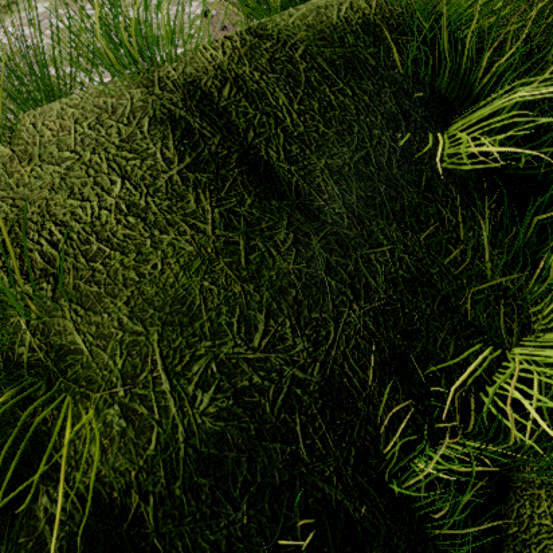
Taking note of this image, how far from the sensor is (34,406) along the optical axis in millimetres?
1315

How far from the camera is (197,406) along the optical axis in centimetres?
142

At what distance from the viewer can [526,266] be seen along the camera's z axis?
2427 millimetres

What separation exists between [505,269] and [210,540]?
190 cm

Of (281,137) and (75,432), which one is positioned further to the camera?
(281,137)

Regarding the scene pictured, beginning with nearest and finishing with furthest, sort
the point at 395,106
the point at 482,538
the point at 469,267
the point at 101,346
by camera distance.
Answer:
the point at 101,346 < the point at 482,538 < the point at 469,267 < the point at 395,106

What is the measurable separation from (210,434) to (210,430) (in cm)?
1

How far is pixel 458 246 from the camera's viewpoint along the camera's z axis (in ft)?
7.39

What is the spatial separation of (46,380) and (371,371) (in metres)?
1.17

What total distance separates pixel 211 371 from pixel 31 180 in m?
1.10

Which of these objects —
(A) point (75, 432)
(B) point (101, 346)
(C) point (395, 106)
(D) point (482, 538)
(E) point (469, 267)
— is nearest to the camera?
(A) point (75, 432)

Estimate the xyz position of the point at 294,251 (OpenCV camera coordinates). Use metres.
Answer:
(0.07, -0.10, 1.75)

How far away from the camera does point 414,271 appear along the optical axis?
2.02 metres

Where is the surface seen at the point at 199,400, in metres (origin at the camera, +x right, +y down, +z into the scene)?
(-0.26, 0.40, 1.42)

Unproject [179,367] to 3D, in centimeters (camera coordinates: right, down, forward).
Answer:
(-33, 30, 145)

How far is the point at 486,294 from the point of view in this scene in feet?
6.77

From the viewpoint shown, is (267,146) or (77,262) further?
(267,146)

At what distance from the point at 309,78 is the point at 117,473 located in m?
1.93

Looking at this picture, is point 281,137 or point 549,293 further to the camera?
point 549,293

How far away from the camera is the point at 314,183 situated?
1.92 metres

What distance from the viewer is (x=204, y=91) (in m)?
1.92

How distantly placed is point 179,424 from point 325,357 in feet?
1.94

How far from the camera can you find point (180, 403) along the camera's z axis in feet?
4.62
